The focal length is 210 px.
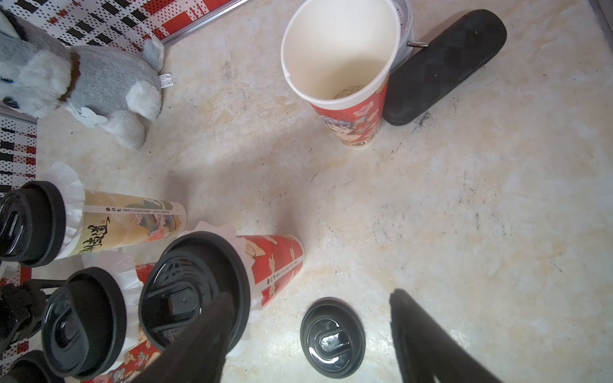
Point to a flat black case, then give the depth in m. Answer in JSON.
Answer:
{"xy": [445, 66], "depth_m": 0.263}

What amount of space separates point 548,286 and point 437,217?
0.127 m

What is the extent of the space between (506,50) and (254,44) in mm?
385

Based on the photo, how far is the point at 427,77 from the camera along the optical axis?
268mm

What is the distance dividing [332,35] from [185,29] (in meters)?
0.448

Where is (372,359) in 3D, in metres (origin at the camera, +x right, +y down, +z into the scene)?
(0.083, 0.210, 0.281)

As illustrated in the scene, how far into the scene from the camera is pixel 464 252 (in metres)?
0.264

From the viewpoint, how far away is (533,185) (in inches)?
9.91

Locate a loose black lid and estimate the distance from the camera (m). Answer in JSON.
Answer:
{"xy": [332, 338], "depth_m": 0.283}

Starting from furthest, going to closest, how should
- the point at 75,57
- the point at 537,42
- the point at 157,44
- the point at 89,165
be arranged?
1. the point at 89,165
2. the point at 157,44
3. the point at 75,57
4. the point at 537,42

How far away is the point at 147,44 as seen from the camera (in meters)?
0.420

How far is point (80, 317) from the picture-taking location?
0.578 feet

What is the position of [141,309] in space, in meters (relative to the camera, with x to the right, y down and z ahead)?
(-0.123, 0.083, 0.157)

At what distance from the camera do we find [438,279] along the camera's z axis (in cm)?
26.9

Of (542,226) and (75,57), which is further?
(75,57)

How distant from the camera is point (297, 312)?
0.316 metres

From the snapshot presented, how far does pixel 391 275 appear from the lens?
0.285 metres

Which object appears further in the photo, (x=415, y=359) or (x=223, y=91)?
(x=223, y=91)

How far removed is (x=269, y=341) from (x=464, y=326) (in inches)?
10.32
